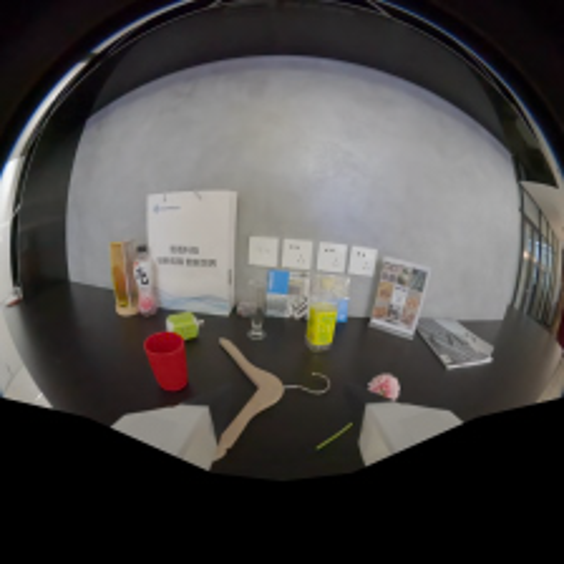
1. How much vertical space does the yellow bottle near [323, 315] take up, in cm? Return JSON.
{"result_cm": 11.5}
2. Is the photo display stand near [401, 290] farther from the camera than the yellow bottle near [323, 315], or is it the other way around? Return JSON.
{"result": "photo display stand"}
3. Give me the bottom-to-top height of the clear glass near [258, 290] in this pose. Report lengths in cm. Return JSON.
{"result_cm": 13.0}
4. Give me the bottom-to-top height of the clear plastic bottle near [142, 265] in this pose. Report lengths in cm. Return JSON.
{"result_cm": 19.3}
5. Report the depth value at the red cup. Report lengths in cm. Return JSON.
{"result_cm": 34.7}
